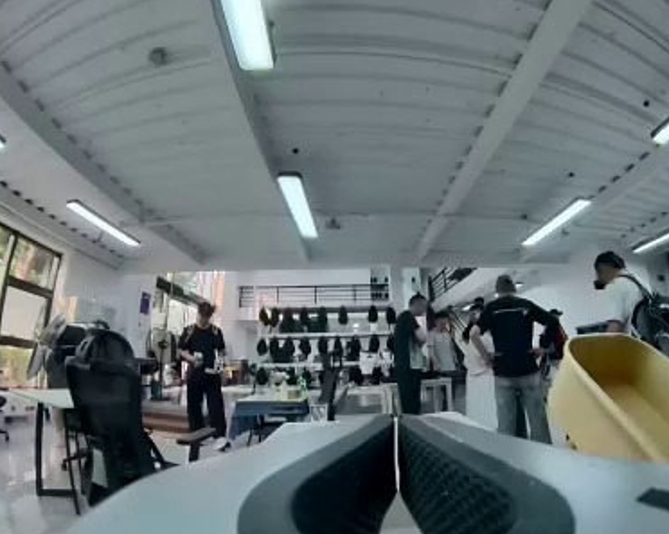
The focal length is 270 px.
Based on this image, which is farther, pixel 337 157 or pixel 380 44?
pixel 337 157

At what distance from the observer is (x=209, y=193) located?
10.412ft

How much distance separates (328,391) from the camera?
1.963 meters

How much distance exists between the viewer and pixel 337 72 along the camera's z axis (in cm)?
172.7

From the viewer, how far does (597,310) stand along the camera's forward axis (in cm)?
349.9

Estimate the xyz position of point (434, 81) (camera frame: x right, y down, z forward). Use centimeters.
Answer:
(66.6, -137.8, 169.9)

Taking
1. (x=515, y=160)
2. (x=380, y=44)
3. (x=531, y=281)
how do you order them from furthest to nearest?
(x=531, y=281) > (x=515, y=160) > (x=380, y=44)

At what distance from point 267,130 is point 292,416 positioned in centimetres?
266.2

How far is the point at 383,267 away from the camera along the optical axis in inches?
190.66

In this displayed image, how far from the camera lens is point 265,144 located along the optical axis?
2.306 meters

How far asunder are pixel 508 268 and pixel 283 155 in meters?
4.594

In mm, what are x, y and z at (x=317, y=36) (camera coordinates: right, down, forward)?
(-173, -1452, 1477)

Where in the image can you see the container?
[635,401]

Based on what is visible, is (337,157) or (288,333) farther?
(288,333)

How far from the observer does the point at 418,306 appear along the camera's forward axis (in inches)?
124.90

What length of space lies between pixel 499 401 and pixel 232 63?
3.107m

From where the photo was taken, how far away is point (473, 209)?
3340mm

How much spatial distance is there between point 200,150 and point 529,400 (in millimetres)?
3658
